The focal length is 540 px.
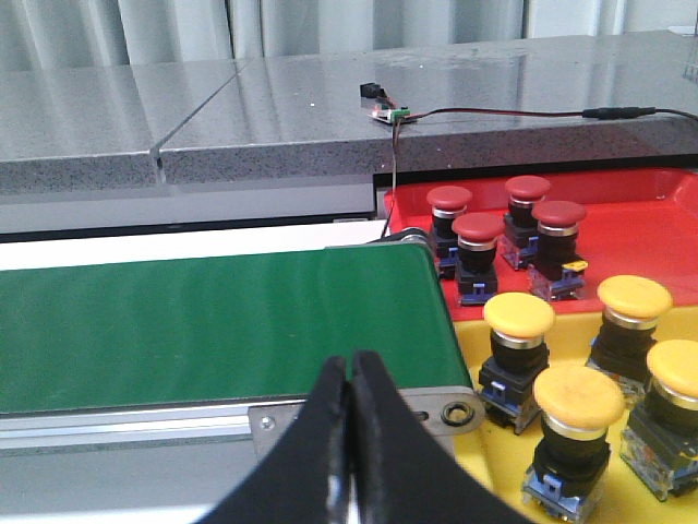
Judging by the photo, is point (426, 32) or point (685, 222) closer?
point (685, 222)

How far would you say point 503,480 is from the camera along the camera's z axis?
0.295 meters

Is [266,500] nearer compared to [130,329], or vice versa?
[266,500]

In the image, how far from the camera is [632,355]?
0.314m

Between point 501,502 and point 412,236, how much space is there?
34.2cm

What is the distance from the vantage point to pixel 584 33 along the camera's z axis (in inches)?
44.17

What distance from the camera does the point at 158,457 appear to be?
1.020 feet

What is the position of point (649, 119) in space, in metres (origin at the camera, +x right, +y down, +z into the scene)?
(0.297, -0.127, 0.530)

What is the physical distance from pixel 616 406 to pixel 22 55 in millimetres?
1309

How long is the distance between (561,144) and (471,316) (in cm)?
25.9

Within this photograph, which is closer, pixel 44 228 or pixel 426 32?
pixel 44 228

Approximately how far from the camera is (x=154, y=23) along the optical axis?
1116mm

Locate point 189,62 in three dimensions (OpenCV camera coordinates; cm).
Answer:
(-31.0, -36.9, 107.0)

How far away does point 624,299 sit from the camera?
30.2 cm

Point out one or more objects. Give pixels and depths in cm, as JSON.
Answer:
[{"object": "red tray", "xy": [644, 224], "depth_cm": 53.4}, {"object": "yellow tray", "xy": [480, 460], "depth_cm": 27.4}]

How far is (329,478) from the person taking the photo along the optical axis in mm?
70

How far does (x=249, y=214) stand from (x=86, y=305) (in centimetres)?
27.1

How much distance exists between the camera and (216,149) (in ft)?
1.789
